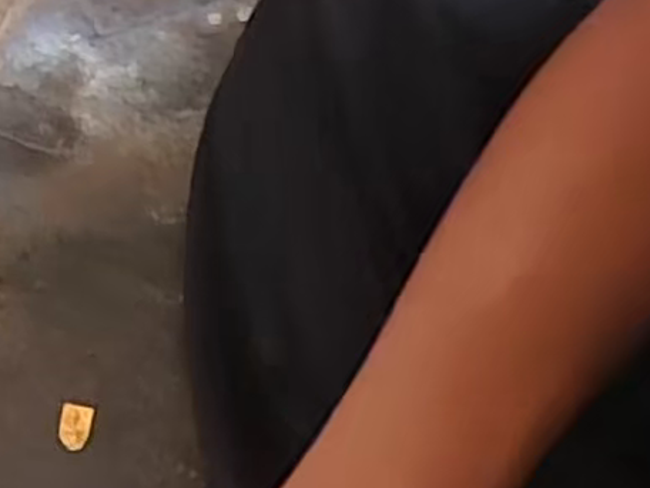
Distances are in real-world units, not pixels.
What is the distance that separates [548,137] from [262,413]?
153mm

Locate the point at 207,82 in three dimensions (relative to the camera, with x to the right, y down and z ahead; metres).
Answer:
(-0.076, -0.105, 0.655)

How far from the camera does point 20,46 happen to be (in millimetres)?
650

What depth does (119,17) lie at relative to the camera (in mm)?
670

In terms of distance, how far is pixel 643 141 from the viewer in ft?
1.07

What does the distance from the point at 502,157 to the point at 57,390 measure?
295 mm

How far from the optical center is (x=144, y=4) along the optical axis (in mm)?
677

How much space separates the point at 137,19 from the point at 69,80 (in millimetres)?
67

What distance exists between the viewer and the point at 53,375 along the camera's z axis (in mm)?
547

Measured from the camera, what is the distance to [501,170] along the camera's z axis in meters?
0.36

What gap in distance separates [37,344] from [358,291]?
9.04 inches

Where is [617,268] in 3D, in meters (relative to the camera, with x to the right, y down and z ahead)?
(0.088, 0.007, 0.341)

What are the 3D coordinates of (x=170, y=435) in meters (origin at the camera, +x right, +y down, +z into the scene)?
(-0.082, 0.101, 0.542)

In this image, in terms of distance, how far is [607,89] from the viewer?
0.33 m

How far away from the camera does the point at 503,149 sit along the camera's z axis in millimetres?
360

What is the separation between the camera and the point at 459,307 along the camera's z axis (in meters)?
0.35
